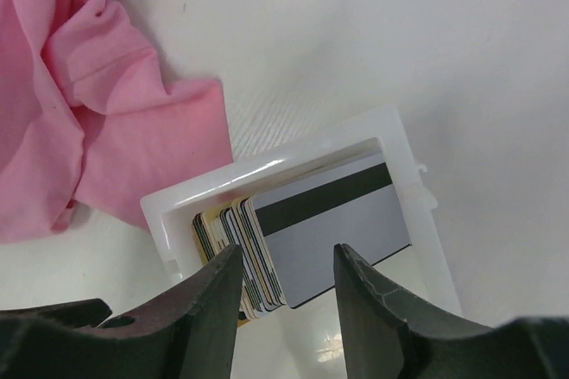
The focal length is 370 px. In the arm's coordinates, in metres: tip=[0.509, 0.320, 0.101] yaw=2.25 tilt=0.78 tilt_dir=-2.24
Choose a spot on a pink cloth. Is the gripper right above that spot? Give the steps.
Pink cloth: pixel (60, 125)
Going straight down, the gripper lands at: (297, 239)
Gap right in the image: about -0.172 m
Gap up in the image: about 0.059 m
Image right, in the arm's axes = (cos(yaw), sin(yaw)) = (cos(2.25), sin(2.25)) = (-0.628, 0.778)
Image up, in the arm's axes = (-sin(yaw), cos(yaw)) = (-0.778, -0.628)
Move = gap right * image right + gap up * image up = -0.172 * (-0.628, 0.778) + 0.059 * (-0.778, -0.628) = (0.062, -0.171) m
New position = tip + move = (0.509, 0.320) + (0.062, -0.171) = (0.571, 0.149) m
Length of the move = sqrt(0.062^2 + (-0.171)^2) = 0.182 m
Lined up (within 0.02 m)? 0.182 >= 0.02, so no
